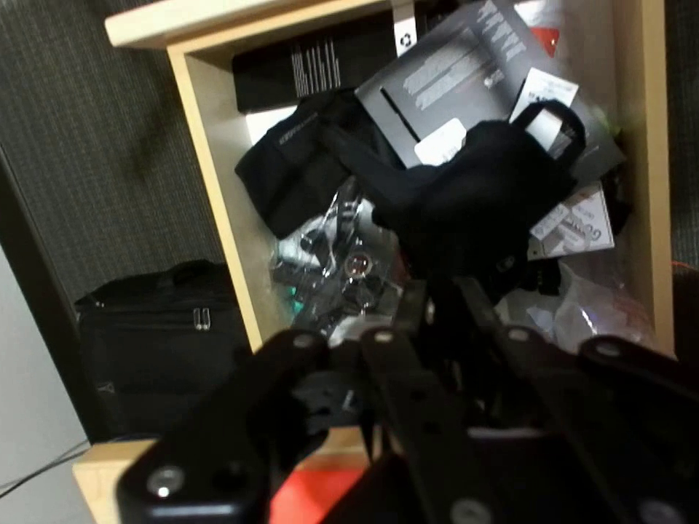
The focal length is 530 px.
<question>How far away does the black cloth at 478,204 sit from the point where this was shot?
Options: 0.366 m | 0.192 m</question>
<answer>0.366 m</answer>
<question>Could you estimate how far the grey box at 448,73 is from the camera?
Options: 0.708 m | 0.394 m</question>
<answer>0.394 m</answer>
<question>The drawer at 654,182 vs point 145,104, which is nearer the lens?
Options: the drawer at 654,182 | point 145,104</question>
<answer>the drawer at 654,182</answer>
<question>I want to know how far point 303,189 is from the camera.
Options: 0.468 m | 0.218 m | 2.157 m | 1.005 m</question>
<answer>0.468 m</answer>
